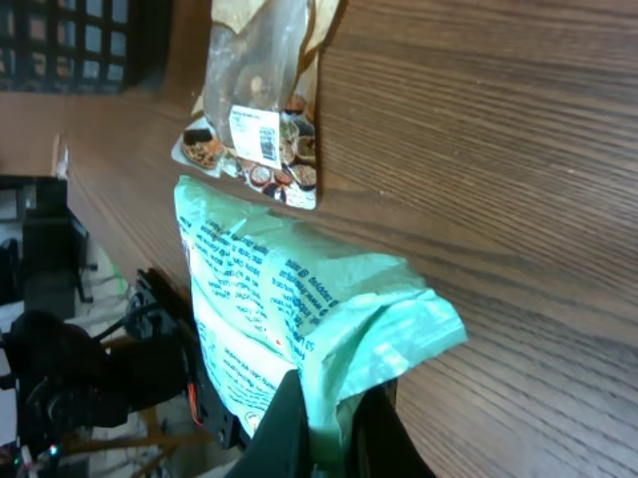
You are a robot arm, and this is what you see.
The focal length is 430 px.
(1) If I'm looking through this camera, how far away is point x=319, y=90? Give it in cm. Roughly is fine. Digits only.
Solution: 30
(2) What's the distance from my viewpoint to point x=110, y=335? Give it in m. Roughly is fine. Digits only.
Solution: 0.44
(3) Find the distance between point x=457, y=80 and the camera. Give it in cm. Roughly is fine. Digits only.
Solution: 22
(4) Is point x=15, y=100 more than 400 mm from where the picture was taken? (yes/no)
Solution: yes
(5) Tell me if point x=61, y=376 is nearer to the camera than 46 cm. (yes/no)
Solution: yes
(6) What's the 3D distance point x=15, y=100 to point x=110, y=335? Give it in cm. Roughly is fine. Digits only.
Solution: 55
